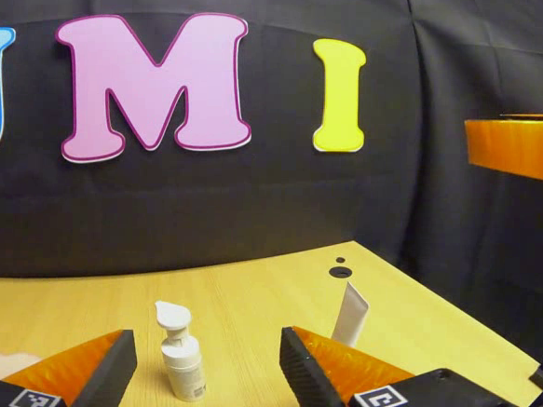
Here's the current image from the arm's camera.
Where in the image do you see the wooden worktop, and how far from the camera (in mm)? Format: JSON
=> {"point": [243, 293], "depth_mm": 606}
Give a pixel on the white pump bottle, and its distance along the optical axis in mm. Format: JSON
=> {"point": [181, 353], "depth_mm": 281}
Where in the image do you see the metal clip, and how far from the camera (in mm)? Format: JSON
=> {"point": null, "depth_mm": null}
